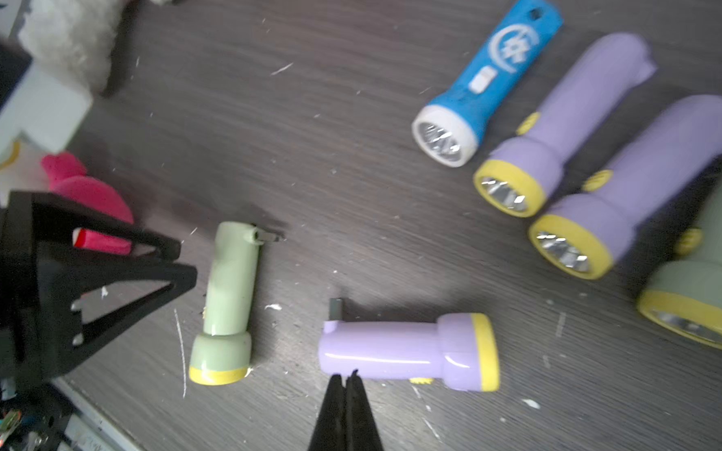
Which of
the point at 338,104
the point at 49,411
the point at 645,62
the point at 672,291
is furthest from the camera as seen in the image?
the point at 49,411

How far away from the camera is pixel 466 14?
24.2 centimetres

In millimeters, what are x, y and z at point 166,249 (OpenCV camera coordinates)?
(-149, 17, 203)

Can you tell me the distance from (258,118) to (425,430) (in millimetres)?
300

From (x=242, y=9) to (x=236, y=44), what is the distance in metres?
0.038

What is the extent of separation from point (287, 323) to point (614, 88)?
0.287 m

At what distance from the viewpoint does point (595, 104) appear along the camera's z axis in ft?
0.587

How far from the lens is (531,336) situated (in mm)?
201

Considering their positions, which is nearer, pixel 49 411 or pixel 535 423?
pixel 535 423

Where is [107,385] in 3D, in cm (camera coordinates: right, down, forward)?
(-27.4, 16.1, 28.0)

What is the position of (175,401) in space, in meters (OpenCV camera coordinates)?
(-0.184, 0.162, 0.260)

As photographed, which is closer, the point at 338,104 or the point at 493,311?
the point at 493,311

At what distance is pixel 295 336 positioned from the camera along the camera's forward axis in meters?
0.241

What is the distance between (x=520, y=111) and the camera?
224 millimetres

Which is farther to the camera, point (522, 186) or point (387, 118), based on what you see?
point (387, 118)

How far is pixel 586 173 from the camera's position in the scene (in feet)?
0.681

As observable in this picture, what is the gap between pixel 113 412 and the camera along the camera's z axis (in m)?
0.274

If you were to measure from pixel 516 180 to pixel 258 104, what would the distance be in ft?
0.802

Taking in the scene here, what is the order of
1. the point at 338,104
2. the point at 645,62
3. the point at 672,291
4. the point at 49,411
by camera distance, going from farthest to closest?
1. the point at 49,411
2. the point at 338,104
3. the point at 645,62
4. the point at 672,291

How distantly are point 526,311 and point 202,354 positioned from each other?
25.3 centimetres

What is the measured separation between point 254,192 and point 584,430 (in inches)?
12.39

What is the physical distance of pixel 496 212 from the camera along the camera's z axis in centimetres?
21.7

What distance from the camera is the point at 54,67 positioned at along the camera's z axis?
27.2cm
